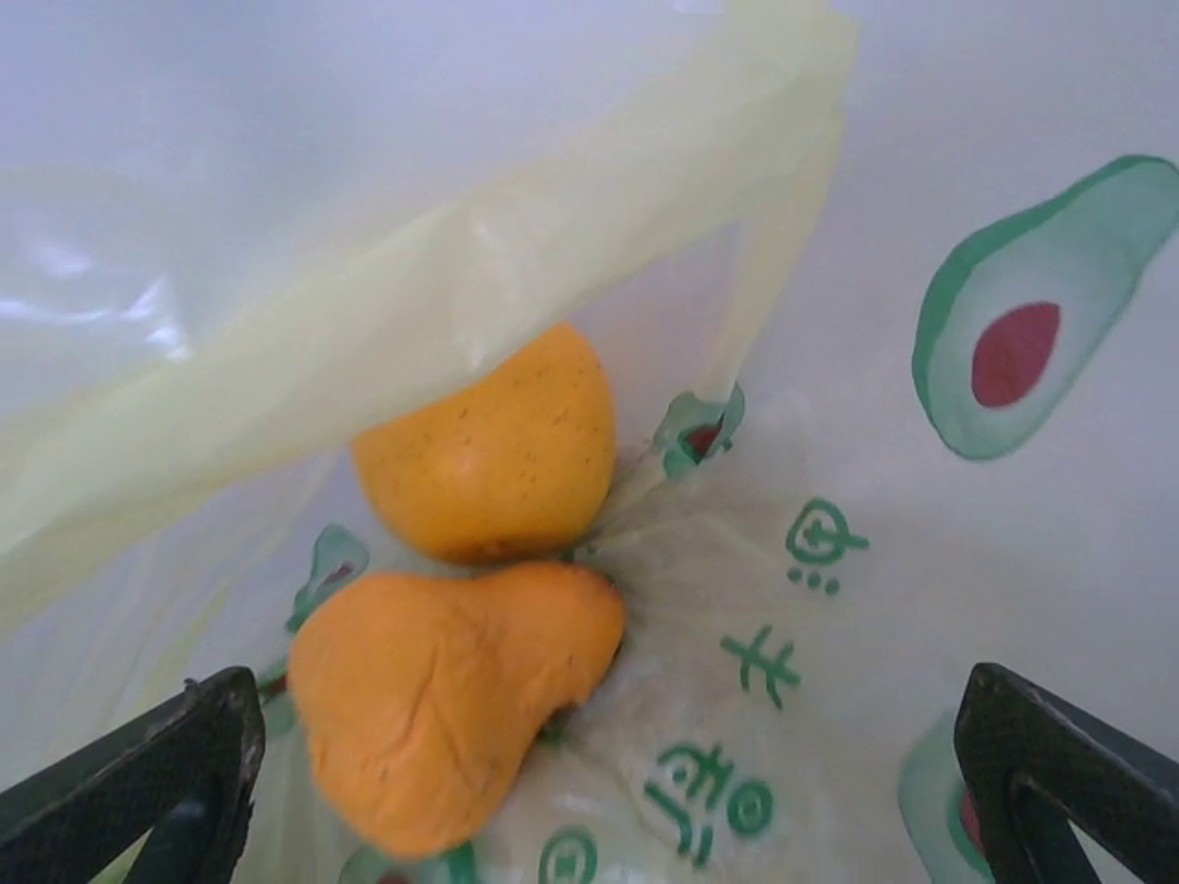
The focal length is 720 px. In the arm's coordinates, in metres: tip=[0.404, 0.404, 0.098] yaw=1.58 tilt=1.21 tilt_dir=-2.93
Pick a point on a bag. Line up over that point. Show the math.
Bag: pixel (831, 553)
Going straight down, the gripper lands at: (800, 834)
Error right in the image: about 0.020 m
Error up in the image: about 0.064 m
Image right, in the arm's axes = (cos(yaw), sin(yaw)) = (cos(1.58), sin(1.58)) = (-0.009, 1.000)
Image up, in the arm's axes = (-sin(yaw), cos(yaw)) = (-1.000, -0.009)
Move = error right * image right + error up * image up = 0.020 * (-0.009, 1.000) + 0.064 * (-1.000, -0.009) = (-0.064, 0.019) m
Goal = tip + move = (0.404, 0.404) + (-0.064, 0.019) = (0.340, 0.423) m
Distance to move = sqrt((-0.064)^2 + 0.019^2) = 0.067 m
Already lined up (within 0.02 m)? 0.067 >= 0.02, so no
